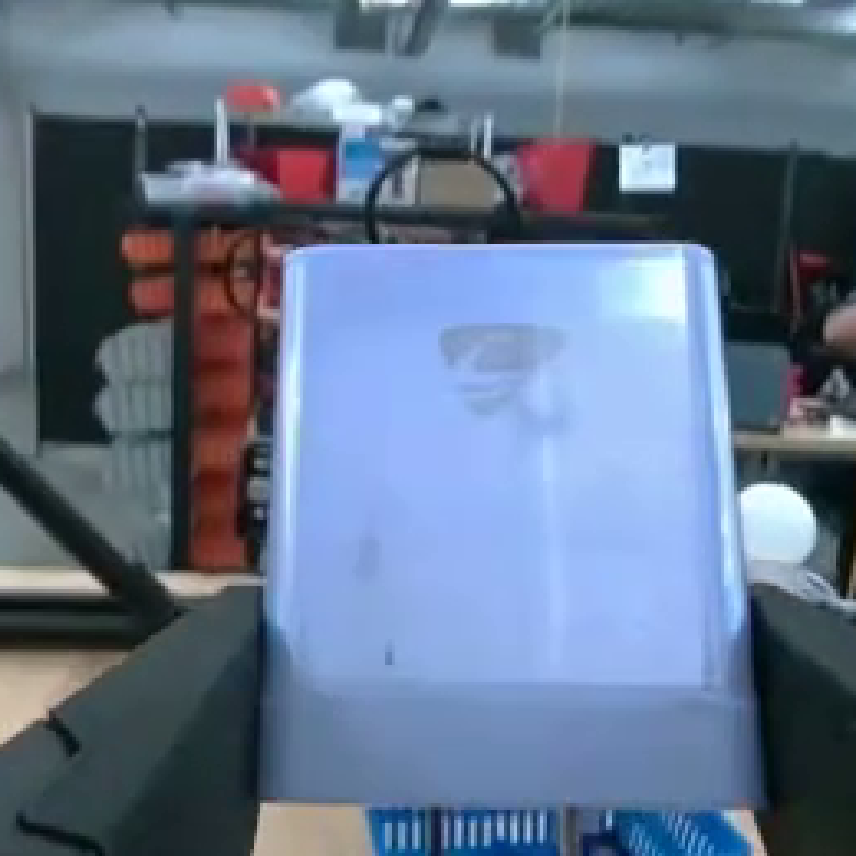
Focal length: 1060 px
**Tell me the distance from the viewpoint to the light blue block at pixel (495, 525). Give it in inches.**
Approximately 3.6in

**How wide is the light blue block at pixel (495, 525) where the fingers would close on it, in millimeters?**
Approximately 41mm

